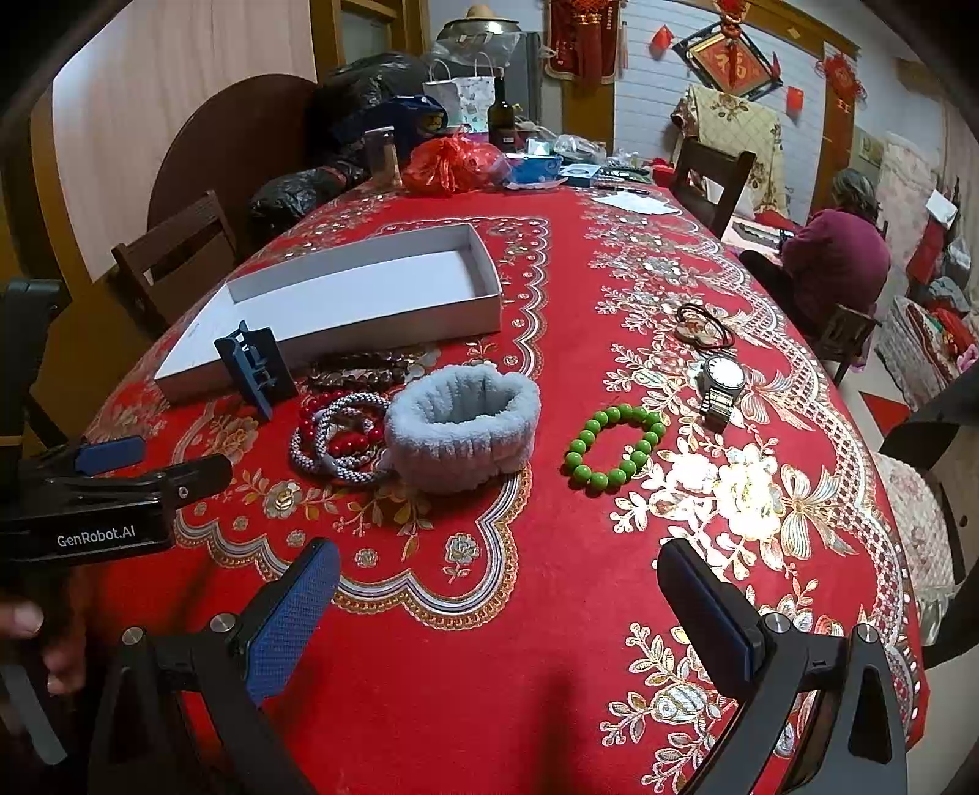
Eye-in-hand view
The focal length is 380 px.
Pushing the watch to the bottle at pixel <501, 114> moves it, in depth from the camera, farther
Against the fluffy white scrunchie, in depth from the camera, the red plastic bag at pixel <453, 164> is farther.
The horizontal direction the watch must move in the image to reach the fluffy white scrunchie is left.
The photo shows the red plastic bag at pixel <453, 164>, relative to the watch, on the left.
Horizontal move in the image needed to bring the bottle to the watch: right.
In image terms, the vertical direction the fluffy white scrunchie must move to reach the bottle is up.
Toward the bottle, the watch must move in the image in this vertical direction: up.
